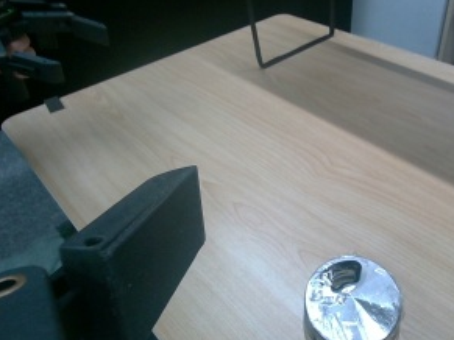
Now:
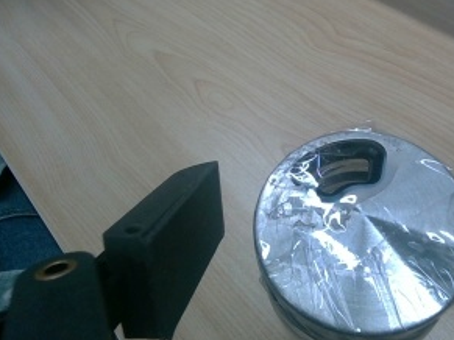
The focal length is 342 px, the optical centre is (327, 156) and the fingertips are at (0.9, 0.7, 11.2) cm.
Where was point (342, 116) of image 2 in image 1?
[338, 227]
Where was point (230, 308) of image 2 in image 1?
out of view
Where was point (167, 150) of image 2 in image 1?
[218, 255]
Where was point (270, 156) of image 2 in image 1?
[291, 259]
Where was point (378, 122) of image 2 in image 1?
[363, 231]
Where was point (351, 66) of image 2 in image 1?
[342, 189]
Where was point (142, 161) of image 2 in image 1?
[202, 265]
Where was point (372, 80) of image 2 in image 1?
[357, 199]
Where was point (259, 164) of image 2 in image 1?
[284, 265]
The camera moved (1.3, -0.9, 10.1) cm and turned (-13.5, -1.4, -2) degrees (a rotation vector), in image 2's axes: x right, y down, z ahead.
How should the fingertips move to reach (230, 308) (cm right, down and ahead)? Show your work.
In image 1: out of view, so can't triangulate
Estimated depth ≈ 21.7 cm
Right of the camera = (x - centre x) · depth / focal length = (230 - 327) · 21.7 / 342 = -6.2 cm
Down from the camera = (y - centre y) · depth / focal length = (308 - 156) · 21.7 / 342 = 9.6 cm
Offset = (right, down, depth) - fingertips = (-6.2, 9.6, 21.7) - (0.9, 0.7, 11.2) = (-7.1, 8.9, 10.5) cm
Between the fingers? no
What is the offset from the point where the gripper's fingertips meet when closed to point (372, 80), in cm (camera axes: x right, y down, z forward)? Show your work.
In image 1: (357, 199)
Lens distortion: too large to triangulate
Estimated depth ≈ 32.8 cm
Right of the camera = (x - centre x) · depth / focal length = (372 - 327) · 32.8 / 342 = 4.3 cm
Down from the camera = (y - centre y) · depth / focal length = (80 - 156) · 32.8 / 342 = -7.3 cm
Offset = (right, down, depth) - fingertips = (4.3, -7.3, 32.8) - (0.9, 0.7, 11.2) = (3.4, -8.0, 21.6) cm
Between the fingers? no
